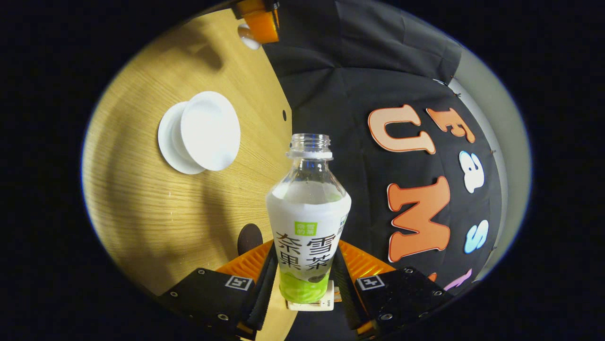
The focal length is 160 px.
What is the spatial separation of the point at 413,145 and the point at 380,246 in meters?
0.468

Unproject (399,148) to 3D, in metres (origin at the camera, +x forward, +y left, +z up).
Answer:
(0.506, -0.379, 0.116)

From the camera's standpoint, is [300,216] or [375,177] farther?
[375,177]

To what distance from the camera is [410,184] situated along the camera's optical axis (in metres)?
0.469

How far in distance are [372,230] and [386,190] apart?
17.3cm

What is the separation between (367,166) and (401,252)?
0.400 metres

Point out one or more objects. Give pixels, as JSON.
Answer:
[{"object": "uncapped water bottle", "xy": [308, 218]}]

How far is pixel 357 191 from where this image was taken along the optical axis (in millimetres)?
522

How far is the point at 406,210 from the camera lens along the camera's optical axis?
0.443 metres

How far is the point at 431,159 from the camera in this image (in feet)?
1.481

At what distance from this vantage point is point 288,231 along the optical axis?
0.083 metres

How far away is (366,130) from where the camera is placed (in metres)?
0.559

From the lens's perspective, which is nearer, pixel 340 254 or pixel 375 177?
pixel 340 254

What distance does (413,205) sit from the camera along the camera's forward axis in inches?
17.27

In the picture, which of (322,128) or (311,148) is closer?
(311,148)

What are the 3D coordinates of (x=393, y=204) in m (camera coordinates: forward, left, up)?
(0.465, -0.321, -0.122)

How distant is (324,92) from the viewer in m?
0.632

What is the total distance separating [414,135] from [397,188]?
0.915ft
